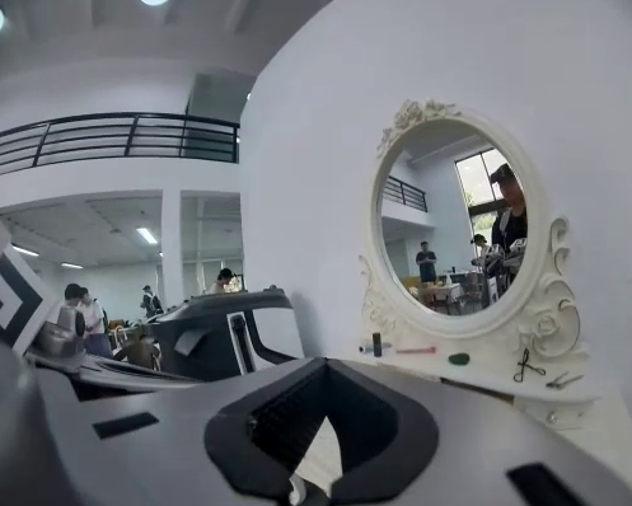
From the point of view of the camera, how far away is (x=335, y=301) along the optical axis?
86.5 centimetres

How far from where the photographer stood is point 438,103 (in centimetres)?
42.2

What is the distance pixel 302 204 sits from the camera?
1.099 meters

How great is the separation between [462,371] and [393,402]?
474mm

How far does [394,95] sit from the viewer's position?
0.548 meters

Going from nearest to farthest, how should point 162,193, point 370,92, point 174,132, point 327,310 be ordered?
point 370,92 < point 327,310 < point 162,193 < point 174,132

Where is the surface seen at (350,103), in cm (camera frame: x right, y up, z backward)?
(14.2, 66.0, -73.2)

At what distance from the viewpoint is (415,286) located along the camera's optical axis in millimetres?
565

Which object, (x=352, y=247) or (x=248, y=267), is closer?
(x=352, y=247)

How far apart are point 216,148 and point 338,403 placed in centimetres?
347.1

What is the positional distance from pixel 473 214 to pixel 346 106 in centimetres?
70.1

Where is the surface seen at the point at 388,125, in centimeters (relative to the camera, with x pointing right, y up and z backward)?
(24.4, 44.7, -58.2)

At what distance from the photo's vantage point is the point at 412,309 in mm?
545

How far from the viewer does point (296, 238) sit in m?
1.167

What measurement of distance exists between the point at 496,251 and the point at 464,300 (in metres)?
0.157

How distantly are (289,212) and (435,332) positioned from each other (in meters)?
1.054

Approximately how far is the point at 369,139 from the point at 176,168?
8.543 feet

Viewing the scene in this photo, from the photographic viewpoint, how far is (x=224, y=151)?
2.676 metres

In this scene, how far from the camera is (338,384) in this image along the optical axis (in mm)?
85

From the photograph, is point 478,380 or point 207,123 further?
point 207,123

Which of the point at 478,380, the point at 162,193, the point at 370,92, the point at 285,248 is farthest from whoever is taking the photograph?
the point at 162,193

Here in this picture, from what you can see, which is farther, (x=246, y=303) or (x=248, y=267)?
(x=248, y=267)

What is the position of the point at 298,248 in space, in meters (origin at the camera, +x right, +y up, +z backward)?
(-0.107, 0.027, -1.155)
